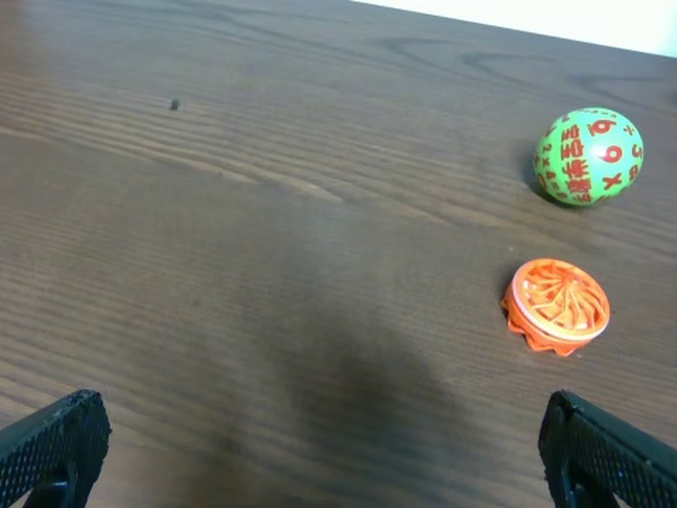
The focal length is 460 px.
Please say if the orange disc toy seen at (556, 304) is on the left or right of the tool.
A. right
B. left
A.
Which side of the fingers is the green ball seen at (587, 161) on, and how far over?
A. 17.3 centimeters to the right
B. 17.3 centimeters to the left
A.
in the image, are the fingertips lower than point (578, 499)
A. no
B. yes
A.
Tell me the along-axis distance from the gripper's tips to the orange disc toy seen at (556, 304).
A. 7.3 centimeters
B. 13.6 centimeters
B.
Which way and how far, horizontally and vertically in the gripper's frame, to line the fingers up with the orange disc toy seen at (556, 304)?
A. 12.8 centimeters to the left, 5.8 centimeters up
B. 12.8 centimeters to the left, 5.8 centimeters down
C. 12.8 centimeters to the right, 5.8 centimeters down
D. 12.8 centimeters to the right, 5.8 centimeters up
C.
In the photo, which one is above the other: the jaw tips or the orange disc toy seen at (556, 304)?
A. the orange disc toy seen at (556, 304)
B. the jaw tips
A.
